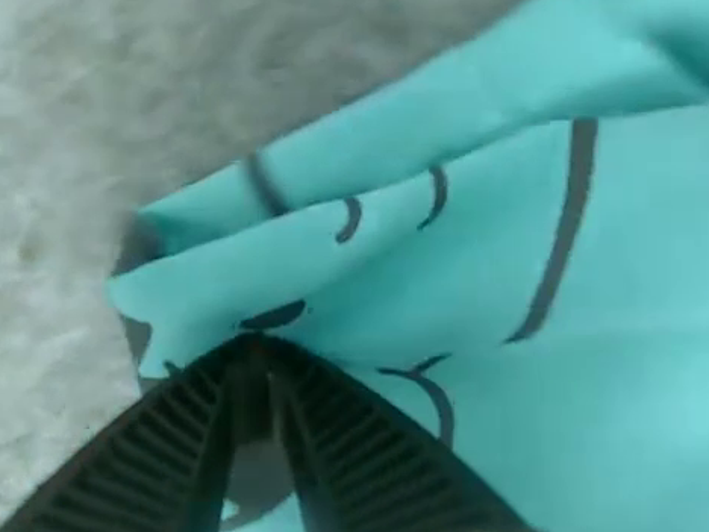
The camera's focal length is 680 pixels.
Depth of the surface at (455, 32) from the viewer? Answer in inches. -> 5.1 in
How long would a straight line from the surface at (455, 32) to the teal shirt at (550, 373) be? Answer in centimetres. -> 6.5 cm
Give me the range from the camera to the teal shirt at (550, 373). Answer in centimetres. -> 12.5 cm
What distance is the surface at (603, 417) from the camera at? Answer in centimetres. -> 12.6 cm
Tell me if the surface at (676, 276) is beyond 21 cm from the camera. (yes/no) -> no
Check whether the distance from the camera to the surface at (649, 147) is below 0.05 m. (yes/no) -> no
